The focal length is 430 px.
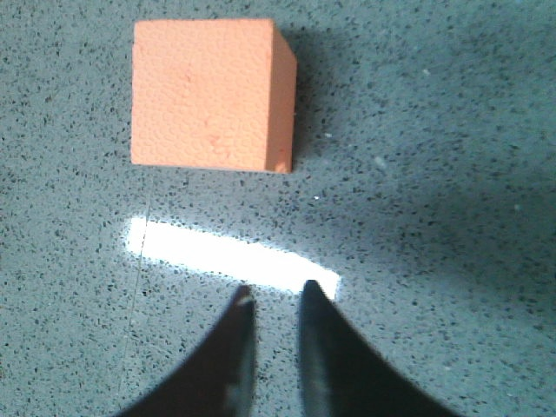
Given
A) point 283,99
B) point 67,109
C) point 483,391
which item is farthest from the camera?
point 67,109

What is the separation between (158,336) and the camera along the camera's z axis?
250 mm

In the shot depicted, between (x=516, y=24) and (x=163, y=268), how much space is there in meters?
0.222

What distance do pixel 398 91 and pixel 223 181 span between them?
0.104 m

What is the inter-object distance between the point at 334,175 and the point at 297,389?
0.390ft

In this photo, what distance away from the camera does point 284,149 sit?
0.681 feet

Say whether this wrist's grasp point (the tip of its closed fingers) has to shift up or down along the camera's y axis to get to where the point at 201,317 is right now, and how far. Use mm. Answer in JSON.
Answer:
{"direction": "down", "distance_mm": 36}

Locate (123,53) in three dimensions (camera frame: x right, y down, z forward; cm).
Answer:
(-8.7, -8.3, 24.7)

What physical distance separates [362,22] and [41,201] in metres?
0.212

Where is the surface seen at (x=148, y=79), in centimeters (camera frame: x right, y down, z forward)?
(-5.2, -4.9, 17.8)

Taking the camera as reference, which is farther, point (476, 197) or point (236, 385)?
point (476, 197)

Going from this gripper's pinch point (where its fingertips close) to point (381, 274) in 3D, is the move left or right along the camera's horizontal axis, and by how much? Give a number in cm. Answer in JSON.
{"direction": "right", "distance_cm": 5.3}

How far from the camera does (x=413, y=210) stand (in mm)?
219

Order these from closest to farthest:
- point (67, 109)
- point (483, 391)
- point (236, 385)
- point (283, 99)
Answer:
point (236, 385)
point (283, 99)
point (483, 391)
point (67, 109)

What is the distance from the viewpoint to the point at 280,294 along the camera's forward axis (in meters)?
0.235

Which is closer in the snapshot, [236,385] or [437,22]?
[236,385]

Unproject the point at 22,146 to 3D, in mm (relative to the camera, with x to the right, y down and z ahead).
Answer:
(-154, -32, 263)

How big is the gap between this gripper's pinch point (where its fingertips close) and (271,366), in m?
0.135

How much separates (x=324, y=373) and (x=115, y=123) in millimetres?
216

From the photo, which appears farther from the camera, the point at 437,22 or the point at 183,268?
the point at 183,268

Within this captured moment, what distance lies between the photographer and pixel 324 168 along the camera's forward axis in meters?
0.227

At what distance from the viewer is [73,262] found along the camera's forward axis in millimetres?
259

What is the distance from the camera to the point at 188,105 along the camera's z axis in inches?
6.90

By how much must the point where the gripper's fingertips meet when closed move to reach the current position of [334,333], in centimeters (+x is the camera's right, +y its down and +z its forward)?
(0.9, -0.5, -3.1)

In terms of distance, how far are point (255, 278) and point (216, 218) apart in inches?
1.57

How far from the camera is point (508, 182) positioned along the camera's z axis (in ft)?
0.690

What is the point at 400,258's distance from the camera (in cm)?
22.2
